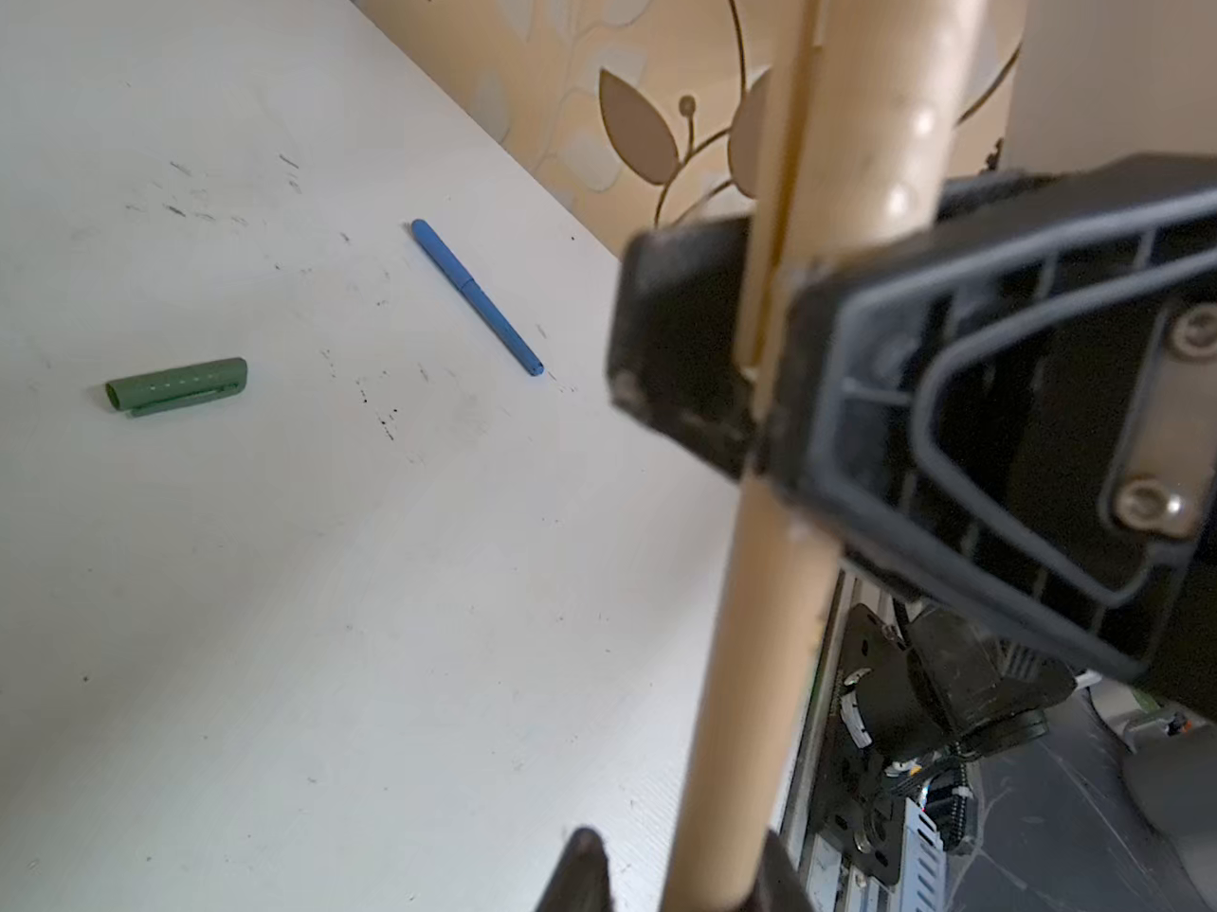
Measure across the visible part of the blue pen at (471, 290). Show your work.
Real span ~ 14.0 cm
Endpoints: (413, 222), (541, 373)
Apparent span = sqrt((541 - 413)**2 + (373 - 222)**2) = 198 px
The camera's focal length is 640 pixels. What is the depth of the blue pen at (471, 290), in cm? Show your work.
Distance = focal length * real span / apparent span = 640 * 14.0 / 198 = 45.3 cm
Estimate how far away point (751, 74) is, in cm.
56.9
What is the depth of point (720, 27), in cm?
56.0
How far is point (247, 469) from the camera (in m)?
0.308
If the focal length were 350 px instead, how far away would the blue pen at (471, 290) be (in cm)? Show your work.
Distance = focal length * real span / apparent span = 350 * 14.0 / 198 = 24.7 cm
